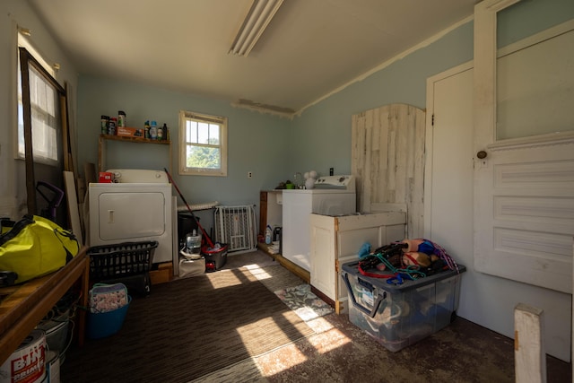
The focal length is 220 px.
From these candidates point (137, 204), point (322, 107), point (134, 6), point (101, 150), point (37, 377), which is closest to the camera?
point (37, 377)

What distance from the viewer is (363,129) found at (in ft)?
9.02

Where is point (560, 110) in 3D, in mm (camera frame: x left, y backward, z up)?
(-1782, -1398, 525)

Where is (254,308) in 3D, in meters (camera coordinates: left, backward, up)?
(0.30, -1.98, -1.07)

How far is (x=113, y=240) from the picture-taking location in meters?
2.31

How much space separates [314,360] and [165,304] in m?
1.47

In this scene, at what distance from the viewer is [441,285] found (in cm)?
165

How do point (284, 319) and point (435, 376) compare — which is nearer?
point (435, 376)

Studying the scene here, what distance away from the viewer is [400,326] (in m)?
1.46

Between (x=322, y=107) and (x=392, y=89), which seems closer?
(x=392, y=89)

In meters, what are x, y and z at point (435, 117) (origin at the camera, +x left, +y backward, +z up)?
(-1.41, -2.04, 0.71)

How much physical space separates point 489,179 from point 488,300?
0.95 metres

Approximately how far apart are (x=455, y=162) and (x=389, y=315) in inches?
56.1

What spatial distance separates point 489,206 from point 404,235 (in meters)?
0.78

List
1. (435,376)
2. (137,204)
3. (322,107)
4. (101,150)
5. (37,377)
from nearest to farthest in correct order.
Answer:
(37,377)
(435,376)
(137,204)
(101,150)
(322,107)

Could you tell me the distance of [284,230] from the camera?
3021mm

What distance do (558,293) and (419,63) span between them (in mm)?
2161

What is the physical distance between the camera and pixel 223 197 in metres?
3.81

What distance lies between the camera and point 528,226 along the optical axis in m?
1.48

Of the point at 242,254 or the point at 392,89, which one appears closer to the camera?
the point at 392,89

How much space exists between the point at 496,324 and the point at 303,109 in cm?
373

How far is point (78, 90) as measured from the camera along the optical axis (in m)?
2.88

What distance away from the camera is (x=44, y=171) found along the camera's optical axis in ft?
6.61
